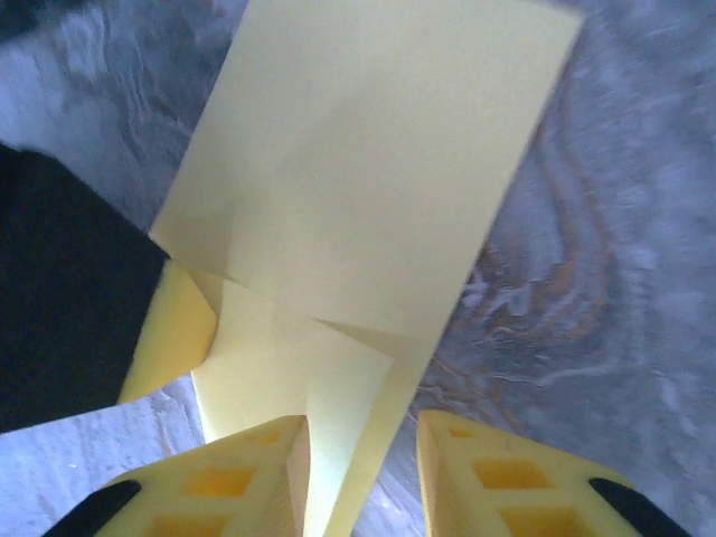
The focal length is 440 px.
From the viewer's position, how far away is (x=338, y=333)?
127 mm

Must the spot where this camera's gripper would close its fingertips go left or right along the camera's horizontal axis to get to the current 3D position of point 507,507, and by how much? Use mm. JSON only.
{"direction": "right", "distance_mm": 19}

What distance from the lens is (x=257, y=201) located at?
0.444ft

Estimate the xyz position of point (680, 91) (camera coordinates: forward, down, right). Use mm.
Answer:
(106, -44, 79)

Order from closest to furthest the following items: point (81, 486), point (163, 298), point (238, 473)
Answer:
point (238, 473) → point (163, 298) → point (81, 486)

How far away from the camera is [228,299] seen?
137 mm

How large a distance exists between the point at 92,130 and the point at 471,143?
0.430ft

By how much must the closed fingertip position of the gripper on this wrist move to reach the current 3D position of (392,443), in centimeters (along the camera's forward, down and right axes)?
(2.9, 1.4, 0.8)

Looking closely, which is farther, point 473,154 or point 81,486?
point 81,486

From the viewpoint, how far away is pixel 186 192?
0.143 meters

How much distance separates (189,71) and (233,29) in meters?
0.020

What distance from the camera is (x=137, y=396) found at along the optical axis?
0.101 m

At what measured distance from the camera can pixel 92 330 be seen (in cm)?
9.2

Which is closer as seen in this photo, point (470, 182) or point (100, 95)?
point (470, 182)

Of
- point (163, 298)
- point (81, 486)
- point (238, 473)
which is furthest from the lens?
point (81, 486)

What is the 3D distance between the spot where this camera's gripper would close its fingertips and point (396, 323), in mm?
37

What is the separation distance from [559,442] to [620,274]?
45 mm

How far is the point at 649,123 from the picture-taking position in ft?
0.352

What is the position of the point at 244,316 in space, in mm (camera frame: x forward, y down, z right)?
(136, 15, -36)

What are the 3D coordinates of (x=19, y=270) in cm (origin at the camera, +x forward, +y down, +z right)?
(8.2, 0.0, -6.4)

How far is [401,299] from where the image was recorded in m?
0.123

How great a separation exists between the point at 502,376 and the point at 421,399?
2.3cm

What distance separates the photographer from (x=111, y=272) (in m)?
0.095

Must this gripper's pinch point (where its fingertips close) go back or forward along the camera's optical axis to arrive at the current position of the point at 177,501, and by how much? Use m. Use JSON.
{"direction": "back", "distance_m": 0.034}

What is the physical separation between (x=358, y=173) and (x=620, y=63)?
0.239 ft

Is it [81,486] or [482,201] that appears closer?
[482,201]

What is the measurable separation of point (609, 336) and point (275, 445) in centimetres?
8.5
